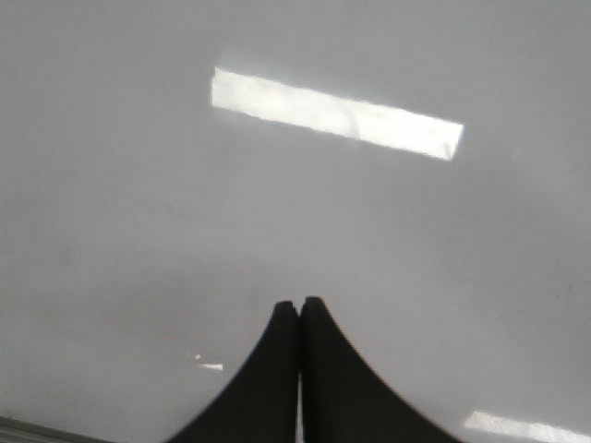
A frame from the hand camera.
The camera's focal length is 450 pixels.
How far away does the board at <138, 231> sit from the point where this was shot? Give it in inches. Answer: The estimated depth of the board at <138, 231> from the camera is 7.5 inches.
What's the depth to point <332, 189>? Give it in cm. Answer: Relative to the camera, point <332, 189> sits at a depth of 20.1 centimetres.
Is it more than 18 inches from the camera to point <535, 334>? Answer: no
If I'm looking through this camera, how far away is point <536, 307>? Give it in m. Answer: From the lens, point <536, 307> is about 0.197 metres away.
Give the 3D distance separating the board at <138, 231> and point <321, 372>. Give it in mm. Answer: The distance of the board at <138, 231> from point <321, 372> is about 132 millimetres.
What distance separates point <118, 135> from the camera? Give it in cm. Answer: Point <118, 135> is at a depth of 19.9 centimetres.
